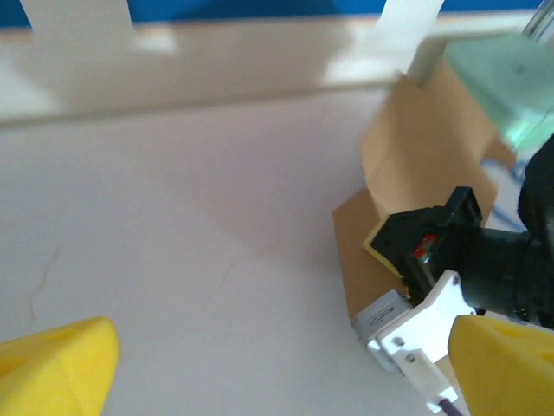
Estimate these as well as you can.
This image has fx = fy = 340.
Prompt: Can you estimate how far the spot at pixel column 343, row 122 is from the spot at pixel column 445, row 224?
A: 423 mm B: 235 mm
Response: A

Prompt: When you look at this picture and think about how far things are from the camera, which would you say is nearer, the spot at pixel column 343, row 122 or the spot at pixel column 378, row 339?
A: the spot at pixel column 378, row 339 B: the spot at pixel column 343, row 122
Response: A

Prompt: Depth of the spot at pixel column 445, row 224 from the viewer?
A: 119 mm B: 228 mm C: 840 mm D: 437 mm
Response: B

